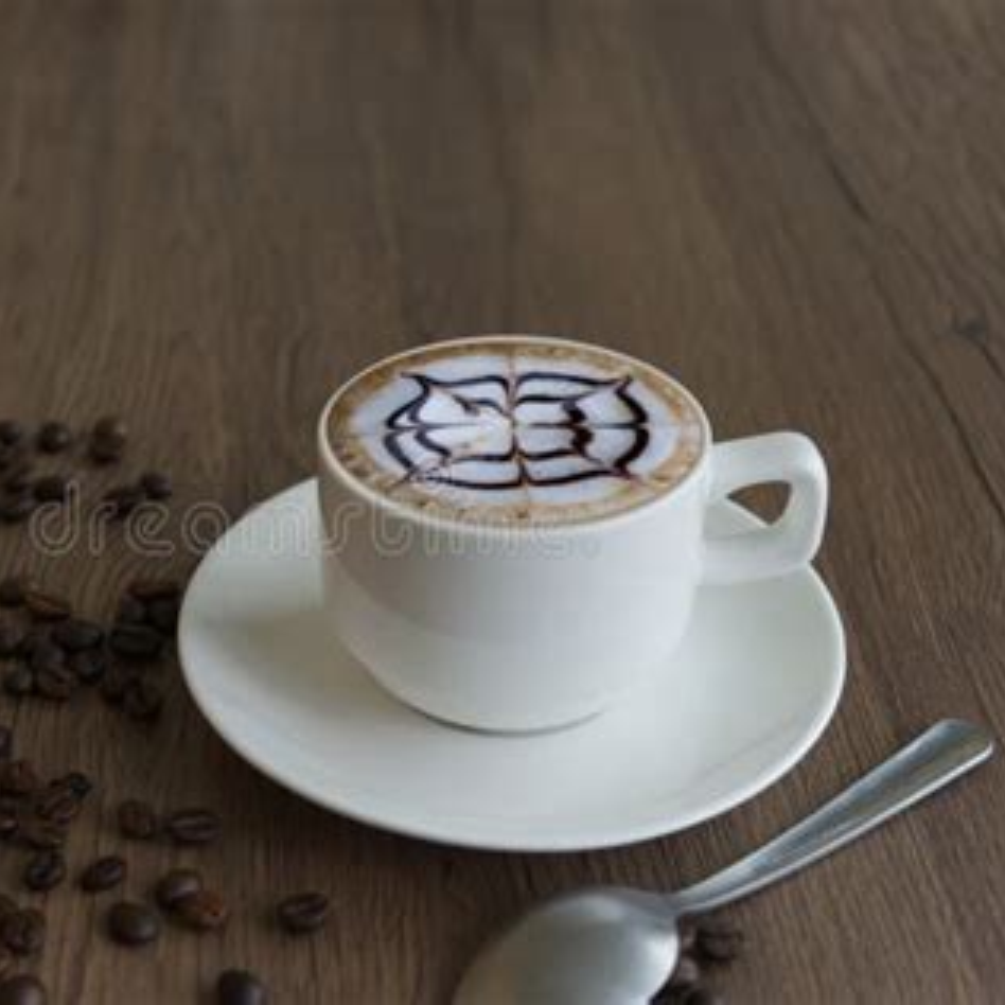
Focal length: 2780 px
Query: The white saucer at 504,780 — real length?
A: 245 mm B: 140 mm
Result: B
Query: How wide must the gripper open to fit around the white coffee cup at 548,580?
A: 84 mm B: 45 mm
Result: A
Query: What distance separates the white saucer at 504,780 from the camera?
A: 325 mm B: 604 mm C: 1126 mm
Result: B
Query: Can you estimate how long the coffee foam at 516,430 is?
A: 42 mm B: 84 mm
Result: B
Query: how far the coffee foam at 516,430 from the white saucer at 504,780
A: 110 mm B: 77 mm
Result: B
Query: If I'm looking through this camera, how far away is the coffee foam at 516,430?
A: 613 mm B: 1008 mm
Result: A
